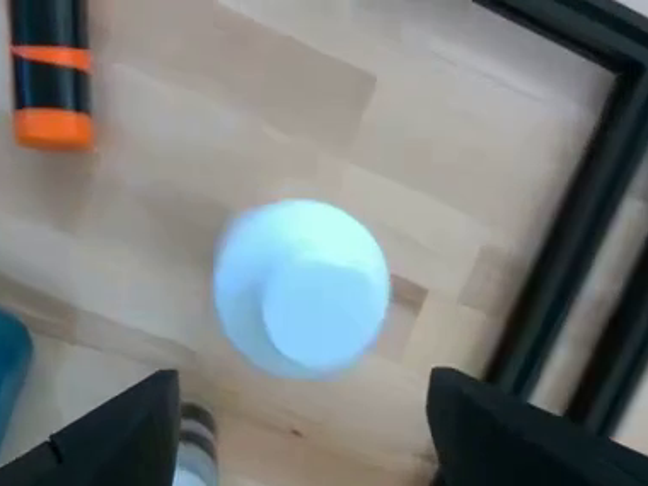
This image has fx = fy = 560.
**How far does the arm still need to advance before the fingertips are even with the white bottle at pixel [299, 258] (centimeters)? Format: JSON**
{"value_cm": 2.3}

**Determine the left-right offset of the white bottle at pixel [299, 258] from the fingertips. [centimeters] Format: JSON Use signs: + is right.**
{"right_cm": -0.3}

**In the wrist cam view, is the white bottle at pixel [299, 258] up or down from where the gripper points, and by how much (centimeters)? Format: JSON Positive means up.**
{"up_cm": 2.1}

